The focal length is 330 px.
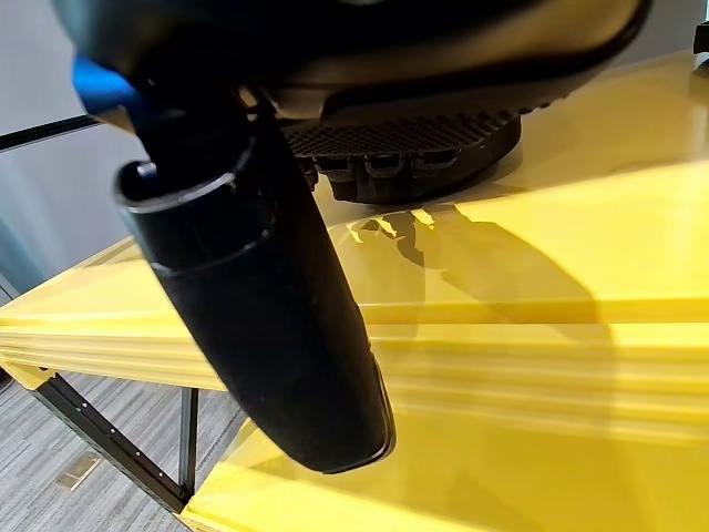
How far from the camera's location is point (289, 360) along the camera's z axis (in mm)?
62

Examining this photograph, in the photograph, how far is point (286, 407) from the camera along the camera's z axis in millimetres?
67

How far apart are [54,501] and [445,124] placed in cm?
146.5

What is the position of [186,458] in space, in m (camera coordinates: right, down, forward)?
(-0.292, 0.320, 0.583)

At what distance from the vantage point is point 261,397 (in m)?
0.065

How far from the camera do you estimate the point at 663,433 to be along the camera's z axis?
0.105 m

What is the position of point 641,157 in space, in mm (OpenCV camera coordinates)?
(148, -60, 173)

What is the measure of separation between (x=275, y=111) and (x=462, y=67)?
28mm

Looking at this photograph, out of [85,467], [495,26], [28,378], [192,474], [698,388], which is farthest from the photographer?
[85,467]

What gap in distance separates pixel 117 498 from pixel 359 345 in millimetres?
1217

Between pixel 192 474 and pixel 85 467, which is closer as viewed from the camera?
pixel 192 474

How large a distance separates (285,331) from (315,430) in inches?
1.07

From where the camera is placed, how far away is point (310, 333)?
61 millimetres

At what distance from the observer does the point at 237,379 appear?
63 millimetres

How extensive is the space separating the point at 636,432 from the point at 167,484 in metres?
0.750

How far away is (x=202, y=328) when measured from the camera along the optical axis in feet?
0.189

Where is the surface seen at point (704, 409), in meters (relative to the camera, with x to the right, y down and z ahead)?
(0.104, 0.040, 0.098)

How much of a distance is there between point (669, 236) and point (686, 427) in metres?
0.068

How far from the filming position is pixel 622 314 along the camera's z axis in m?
0.109

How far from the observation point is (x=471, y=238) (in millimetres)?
157

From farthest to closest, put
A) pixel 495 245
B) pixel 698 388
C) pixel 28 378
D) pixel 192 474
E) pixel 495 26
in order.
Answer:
pixel 192 474 > pixel 28 378 > pixel 495 245 > pixel 698 388 > pixel 495 26

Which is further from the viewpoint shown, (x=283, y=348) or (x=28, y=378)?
(x=28, y=378)

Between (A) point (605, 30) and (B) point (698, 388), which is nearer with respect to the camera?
(A) point (605, 30)
